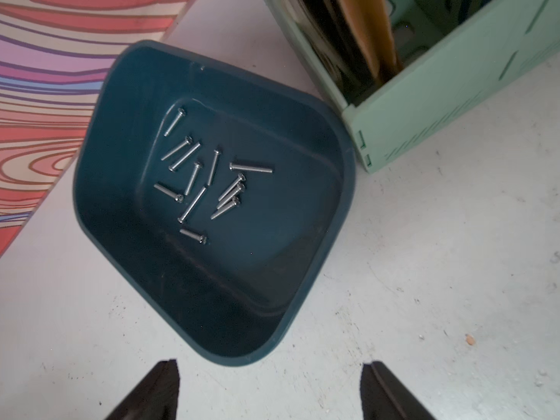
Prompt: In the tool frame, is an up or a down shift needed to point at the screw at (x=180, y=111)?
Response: up

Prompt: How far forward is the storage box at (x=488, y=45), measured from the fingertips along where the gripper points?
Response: 68 mm

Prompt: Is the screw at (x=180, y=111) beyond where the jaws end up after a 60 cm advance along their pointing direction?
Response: no

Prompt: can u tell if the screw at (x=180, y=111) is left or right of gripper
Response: left

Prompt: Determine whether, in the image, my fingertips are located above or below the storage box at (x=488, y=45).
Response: below

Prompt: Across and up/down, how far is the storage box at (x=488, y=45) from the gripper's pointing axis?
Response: 89 mm right, then 104 mm up

